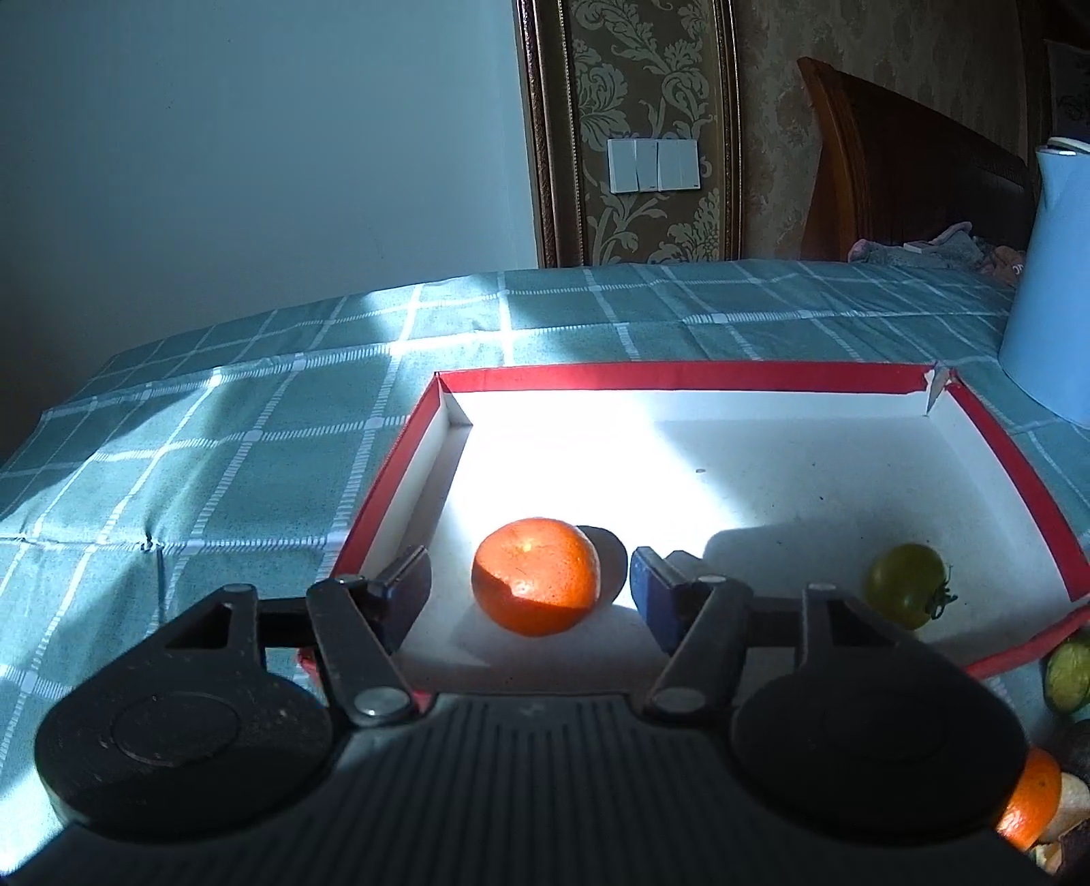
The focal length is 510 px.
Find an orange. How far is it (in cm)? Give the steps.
Location: (537, 576)
Edges: (471, 577), (600, 577)
Size in the image = 600 − 471 = 129 px
True size ≈ 4.3 cm
Depth = focal length × true size ÷ size in the image = 510 × 4.3 ÷ 129 = 17.0 cm
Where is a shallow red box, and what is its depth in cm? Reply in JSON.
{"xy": [682, 375], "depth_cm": 26.7}
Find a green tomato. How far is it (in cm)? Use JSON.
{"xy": [907, 593], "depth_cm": 13.6}
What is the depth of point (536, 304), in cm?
45.4
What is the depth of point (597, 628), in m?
0.17
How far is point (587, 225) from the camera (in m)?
0.74
